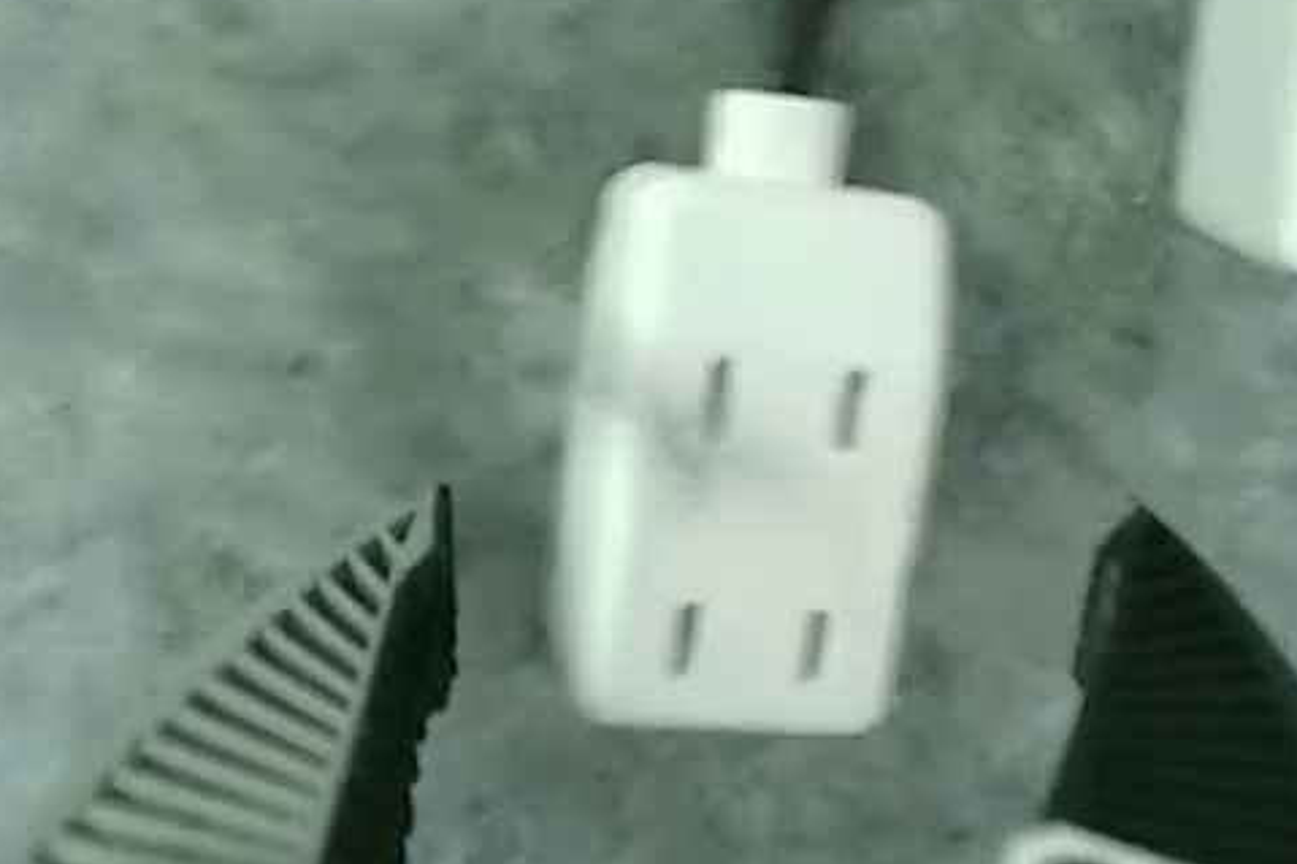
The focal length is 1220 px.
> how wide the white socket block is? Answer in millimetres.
Something like 36 millimetres.
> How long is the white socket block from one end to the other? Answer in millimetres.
Estimated 59 millimetres.
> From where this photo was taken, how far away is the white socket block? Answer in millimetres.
I'd say 110 millimetres.
